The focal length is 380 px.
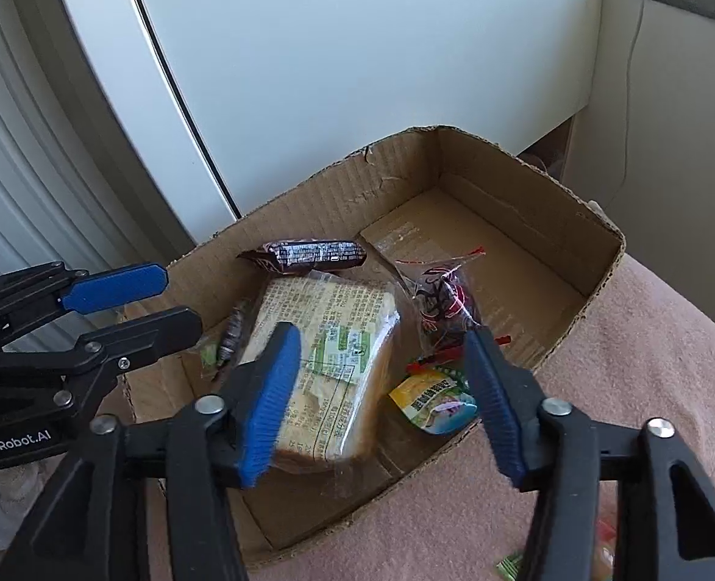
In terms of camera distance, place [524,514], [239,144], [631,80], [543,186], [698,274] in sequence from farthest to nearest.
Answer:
1. [698,274]
2. [631,80]
3. [239,144]
4. [543,186]
5. [524,514]

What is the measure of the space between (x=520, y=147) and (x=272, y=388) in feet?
1.703

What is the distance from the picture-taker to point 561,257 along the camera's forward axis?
21.4 cm

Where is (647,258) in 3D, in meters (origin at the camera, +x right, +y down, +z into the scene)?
(0.561, -0.040, 0.568)

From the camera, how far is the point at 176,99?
0.637 feet

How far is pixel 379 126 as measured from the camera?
1.021ft

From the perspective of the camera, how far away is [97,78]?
0.149 metres

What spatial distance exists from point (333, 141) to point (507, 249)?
16.6 centimetres

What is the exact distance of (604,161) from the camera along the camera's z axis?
55.5 cm

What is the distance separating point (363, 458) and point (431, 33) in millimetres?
329

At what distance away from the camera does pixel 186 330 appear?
0.142 metres

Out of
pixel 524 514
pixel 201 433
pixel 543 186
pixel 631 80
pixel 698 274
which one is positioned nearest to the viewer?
pixel 201 433

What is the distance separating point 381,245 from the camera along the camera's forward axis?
26.1 cm

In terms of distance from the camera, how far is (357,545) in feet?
0.532

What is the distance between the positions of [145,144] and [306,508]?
0.758 feet

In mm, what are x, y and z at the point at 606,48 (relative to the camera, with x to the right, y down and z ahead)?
(406, -379, 413)

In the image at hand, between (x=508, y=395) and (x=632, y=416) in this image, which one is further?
(x=632, y=416)

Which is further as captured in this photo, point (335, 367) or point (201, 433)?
point (335, 367)

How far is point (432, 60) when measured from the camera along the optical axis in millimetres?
292

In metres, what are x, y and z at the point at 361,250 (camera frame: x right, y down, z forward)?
(0.002, -0.026, 0.241)

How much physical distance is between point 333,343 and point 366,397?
3.4cm

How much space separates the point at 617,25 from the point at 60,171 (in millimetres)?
768

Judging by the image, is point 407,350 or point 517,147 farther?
point 517,147
